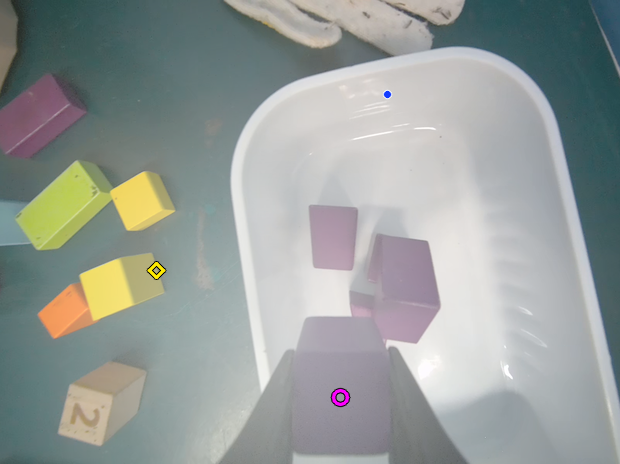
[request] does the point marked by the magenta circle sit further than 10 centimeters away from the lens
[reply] no
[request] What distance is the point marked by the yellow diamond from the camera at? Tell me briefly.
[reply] Around 20.8 centimeters.
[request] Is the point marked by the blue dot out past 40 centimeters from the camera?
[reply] no
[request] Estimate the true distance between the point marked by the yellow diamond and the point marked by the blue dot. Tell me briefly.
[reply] About 19.9 centimeters apart.
